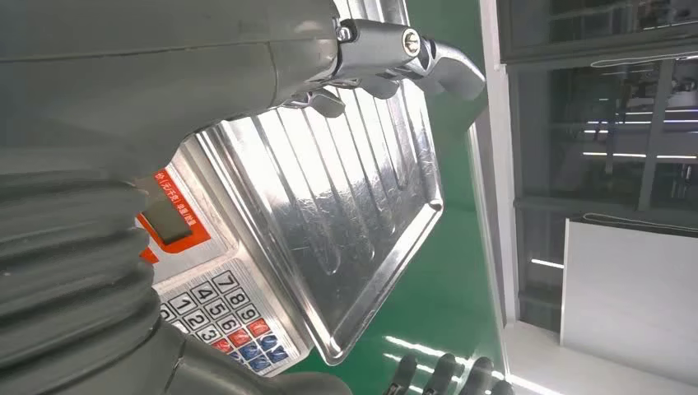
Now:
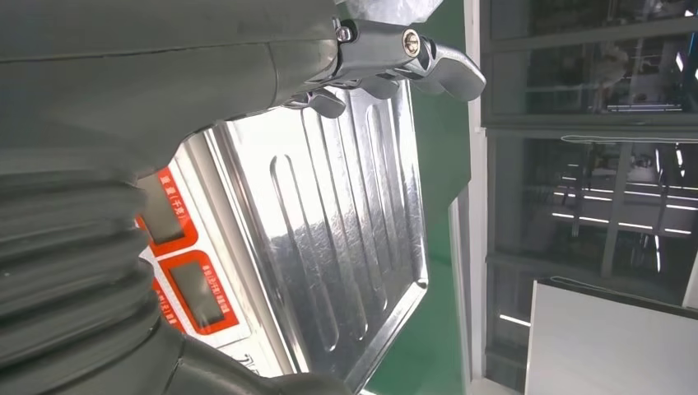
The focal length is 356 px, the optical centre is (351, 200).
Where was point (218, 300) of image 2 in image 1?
[184, 208]
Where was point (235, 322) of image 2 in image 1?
[210, 234]
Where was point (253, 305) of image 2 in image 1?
[227, 215]
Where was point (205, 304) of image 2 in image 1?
[169, 214]
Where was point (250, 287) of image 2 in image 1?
[220, 193]
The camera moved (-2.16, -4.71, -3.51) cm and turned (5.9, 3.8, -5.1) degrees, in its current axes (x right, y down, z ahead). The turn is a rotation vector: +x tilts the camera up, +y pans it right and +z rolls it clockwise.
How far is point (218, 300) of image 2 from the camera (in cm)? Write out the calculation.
Match in image 1: (184, 208)
Lens distortion: small
Corrected for the turn = (184, 208) rotated by (-5.9, -3.8, 5.1) degrees = (151, 229)
Parallax in y = 229 − 300 = -71 px
Pixels from centre = 229 − 200 = 29 px
Depth = (focal length × move down − pixels from centre × move ahead) ÷ parallax = (356 × (-4.71) − 29 × (-3.51)) ÷ (-71) = (-1676.76 − (-101.79)) ÷ (-71) = -1574.97 ÷ (-71) = 22.2 cm
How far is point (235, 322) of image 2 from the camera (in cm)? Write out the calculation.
Match in image 1: (210, 234)
Lens distortion: small
Corrected for the turn = (210, 234) rotated by (-5.9, -3.8, 5.1) degrees = (175, 259)
Parallax in y = 259 − 322 = -63 px
Pixels from centre = 259 − 200 = 59 px
Depth = (focal length × move down − pixels from centre × move ahead) ÷ parallax = (356 × (-4.71) − 59 × (-3.51)) ÷ (-63) = (-1676.76 − (-207.09)) ÷ (-63) = -1469.67 ÷ (-63) = 23.3 cm
